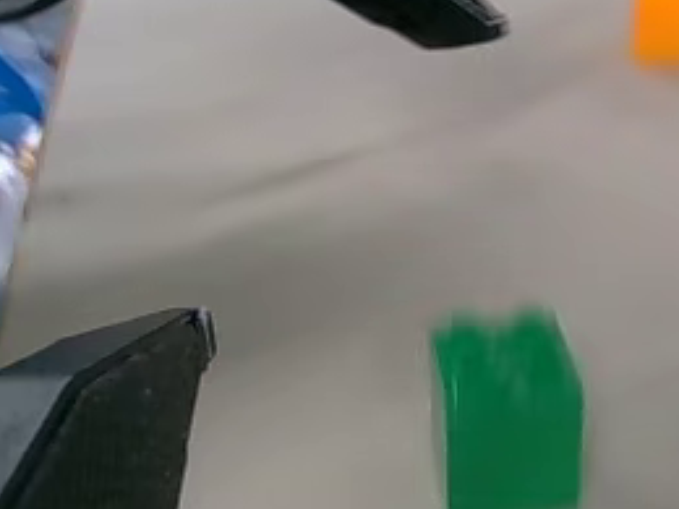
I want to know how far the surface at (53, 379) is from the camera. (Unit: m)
0.080 metres
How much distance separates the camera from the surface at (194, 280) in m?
0.358 metres
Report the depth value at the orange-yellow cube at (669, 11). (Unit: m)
0.490 metres
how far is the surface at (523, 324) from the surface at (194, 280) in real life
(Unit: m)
0.145 metres
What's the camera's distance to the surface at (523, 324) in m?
0.246 metres
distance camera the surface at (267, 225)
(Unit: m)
0.388 metres
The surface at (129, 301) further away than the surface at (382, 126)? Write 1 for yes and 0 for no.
0
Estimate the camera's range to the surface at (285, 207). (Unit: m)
0.400 metres
